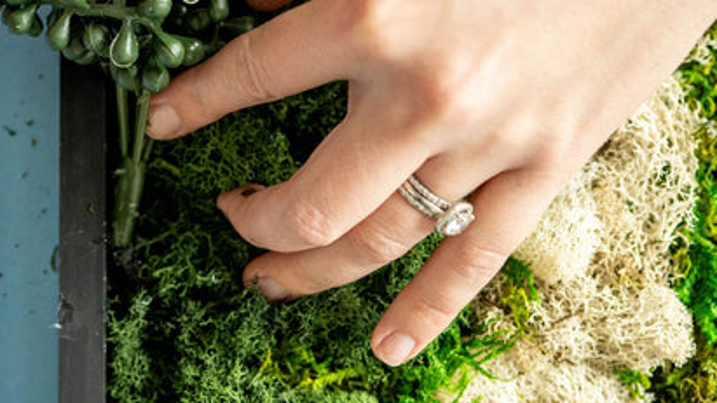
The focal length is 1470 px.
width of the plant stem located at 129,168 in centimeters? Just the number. 0.6
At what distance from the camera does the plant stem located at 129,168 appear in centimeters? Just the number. 38.0
